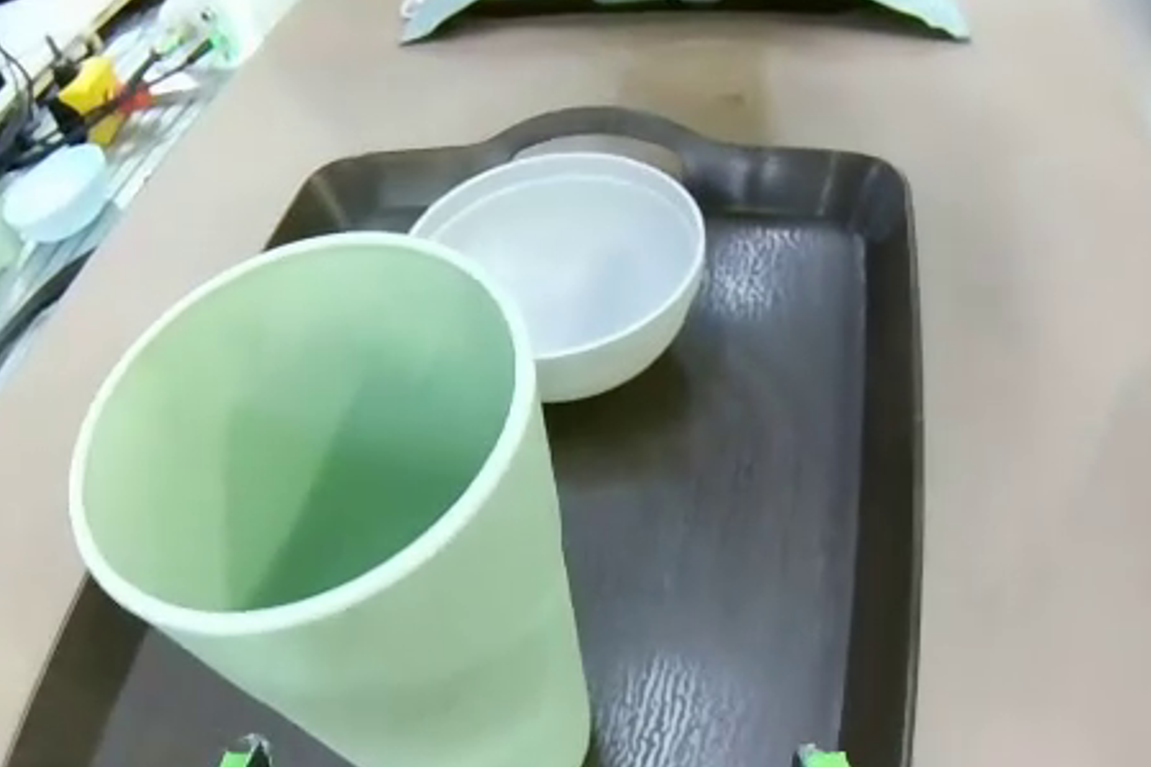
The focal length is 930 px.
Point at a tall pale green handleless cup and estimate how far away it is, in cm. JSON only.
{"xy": [314, 486], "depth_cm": 22.7}
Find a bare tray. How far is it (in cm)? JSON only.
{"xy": [742, 486], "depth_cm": 31.8}
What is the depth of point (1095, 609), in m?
0.268
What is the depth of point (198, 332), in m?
0.183
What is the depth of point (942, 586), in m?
0.286
